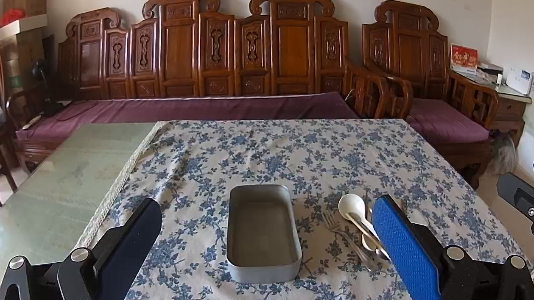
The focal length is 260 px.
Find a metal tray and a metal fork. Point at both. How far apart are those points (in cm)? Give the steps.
Metal tray: at (263, 243), depth ≈ 46.3 cm
Metal fork: at (331, 222), depth ≈ 50.9 cm
Difference across the image ≈ 14.4 cm
Depth difference = 50.9 − 46.3 = 4.6 cm
Distance = √(difference across the image² + depth difference²) = √(14.4² + 4.6²) = 15.1 cm
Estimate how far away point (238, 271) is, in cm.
36.2
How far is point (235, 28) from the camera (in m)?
1.506
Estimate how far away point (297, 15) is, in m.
1.491
